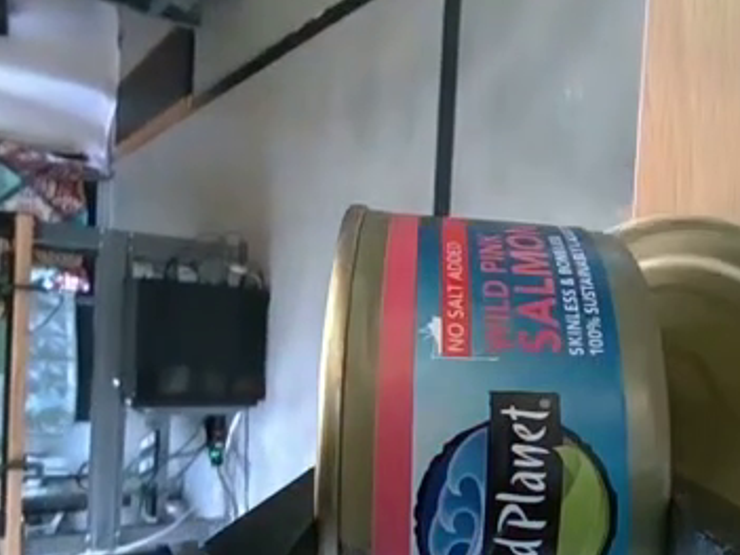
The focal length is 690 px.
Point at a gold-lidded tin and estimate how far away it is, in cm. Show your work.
Pixel: (494, 471)
Edges: (320, 452), (667, 467)
Apparent span = √((667 − 320)² + (467 − 452)²) = 347 px
Actual span ≈ 4.4 cm
Distance = focal length × actual span ÷ apparent span = 690 × 4.4 ÷ 347 = 8.7 cm
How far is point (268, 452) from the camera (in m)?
2.632
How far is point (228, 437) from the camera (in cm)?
292.8
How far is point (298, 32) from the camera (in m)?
2.483
